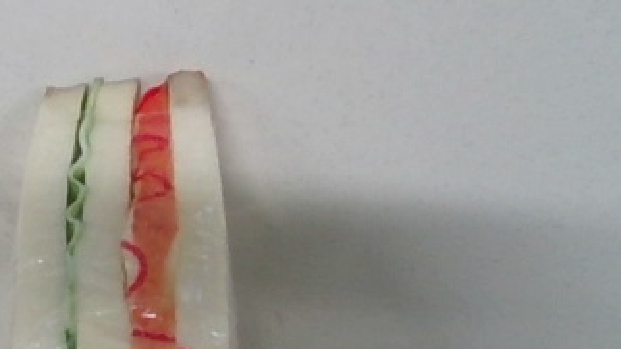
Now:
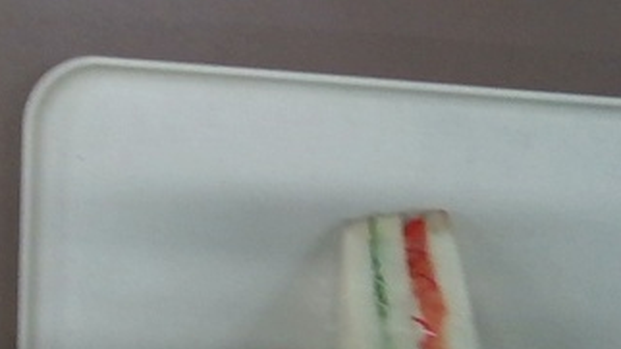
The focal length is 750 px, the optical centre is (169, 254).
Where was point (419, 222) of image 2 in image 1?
[160, 91]
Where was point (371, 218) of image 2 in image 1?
[86, 86]
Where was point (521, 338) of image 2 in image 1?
[334, 293]
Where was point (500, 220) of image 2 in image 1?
[298, 96]
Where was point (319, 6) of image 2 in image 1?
out of view
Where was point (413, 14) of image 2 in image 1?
out of view
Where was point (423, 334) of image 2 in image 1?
[135, 273]
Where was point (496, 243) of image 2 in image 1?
[293, 136]
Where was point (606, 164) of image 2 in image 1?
[465, 6]
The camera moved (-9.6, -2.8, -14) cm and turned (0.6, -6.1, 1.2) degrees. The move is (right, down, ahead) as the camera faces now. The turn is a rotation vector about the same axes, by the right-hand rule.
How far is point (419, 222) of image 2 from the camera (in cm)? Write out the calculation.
In image 1: (160, 91)
Lens distortion: small
With the camera's turn undone = (160, 91) rotated by (-0.6, 6.1, -1.2) degrees = (237, 98)
Shift in x = 237 − 419 = -182 px
Pixels from centre = 237 − 169 = 68 px
Depth = (focal length × move right − pixels from centre × move ahead) / shift = (750 × (-9.6) − 68 × (-14)) / (-182) = (-7200 − (-952)) / (-182) = -6248 / (-182) = 34.3 cm
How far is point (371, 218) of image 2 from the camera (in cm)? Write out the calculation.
In image 1: (86, 86)
Lens distortion: small
With the camera's turn undone = (86, 86) rotated by (-0.6, 6.1, -1.2) degrees = (163, 96)
Shift in x = 163 − 371 = -208 px
Pixels from centre = 163 − 169 = -6 px
Depth = (focal length × move right − pixels from centre × move ahead) / shift = (750 × (-9.6) − (-6) × (-14)) / (-208) = (-7200 − 84) / (-208) = -7284 / (-208) = 35.0 cm
